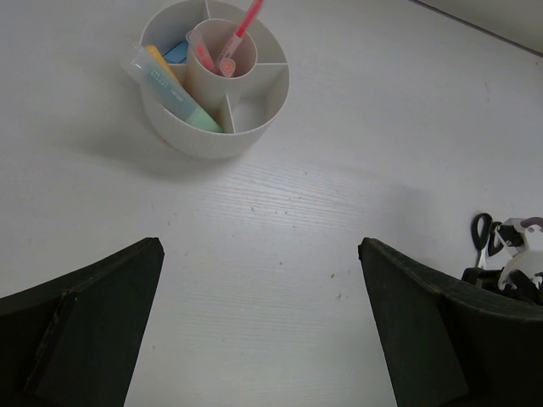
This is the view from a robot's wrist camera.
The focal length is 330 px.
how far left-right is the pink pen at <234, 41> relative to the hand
I'd say 3cm left.
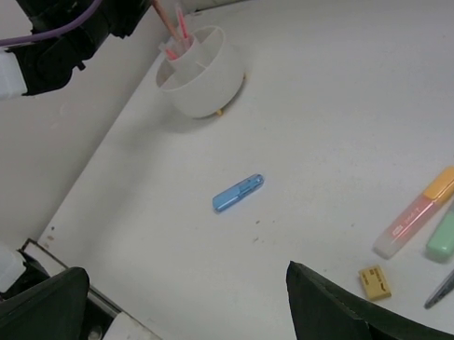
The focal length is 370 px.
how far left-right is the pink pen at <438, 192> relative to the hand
I'd say 26cm right.
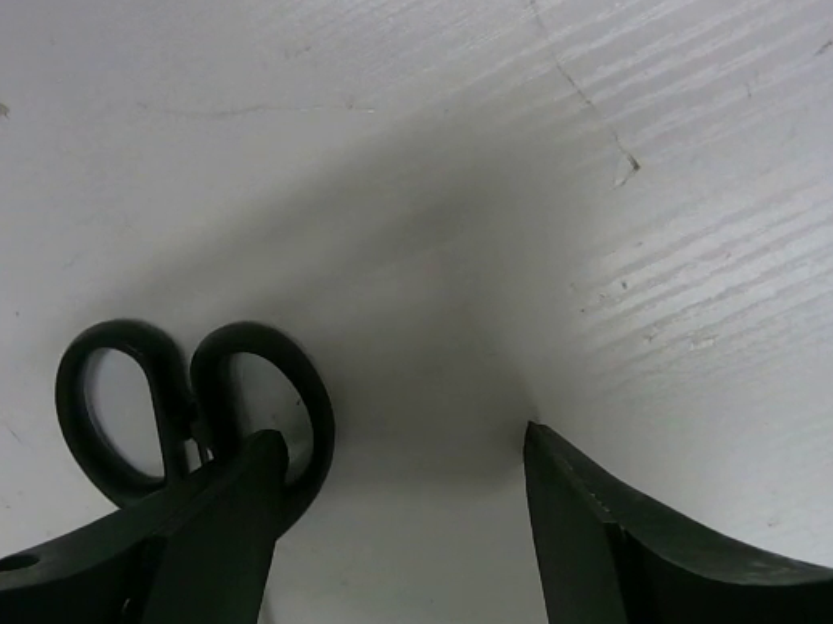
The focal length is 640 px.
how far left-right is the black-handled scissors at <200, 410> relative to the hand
I'd say 5cm left.
